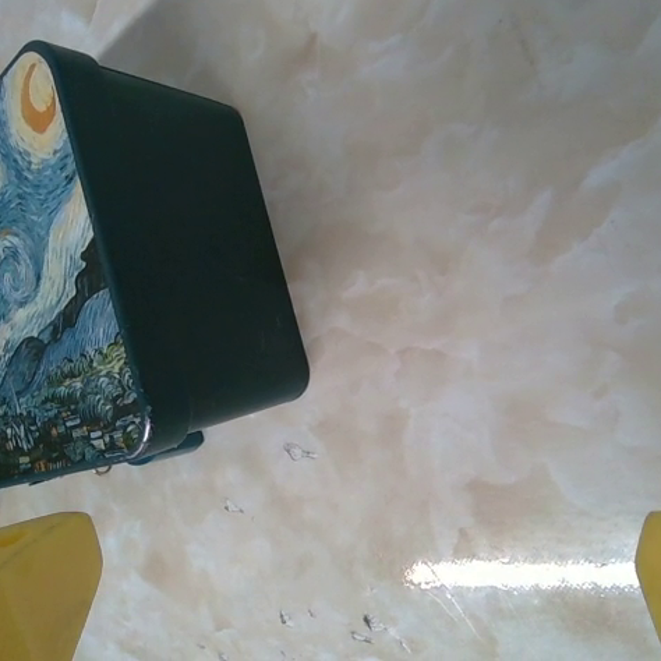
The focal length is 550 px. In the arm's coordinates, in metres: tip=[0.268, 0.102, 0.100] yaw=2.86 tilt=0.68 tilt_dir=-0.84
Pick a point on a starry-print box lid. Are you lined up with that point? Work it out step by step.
Starry-print box lid: pixel (106, 311)
Spot straight below the gripper: (535, 420)
Error right in the picture ≈ -0.100 m
Error up in the picture ≈ 0.035 m
Picture right, in the arm's axes = (cos(yaw), sin(yaw)) = (cos(2.86), sin(2.86)) = (-0.961, 0.278)
Picture up, in the arm's axes = (-sin(yaw), cos(yaw)) = (-0.278, -0.961)
Move = error right × picture right + error up × picture up = -0.100 × (-0.961, 0.278) + 0.035 × (-0.278, -0.961) = (0.086, -0.061) m
Goal = tip + move = (0.268, 0.102) + (0.086, -0.061) = (0.354, 0.041) m
Distance to move = √(0.086² + (-0.061)²) = 0.105 m
Lined up (within 0.02 m)? 0.105 ≥ 0.02, so no
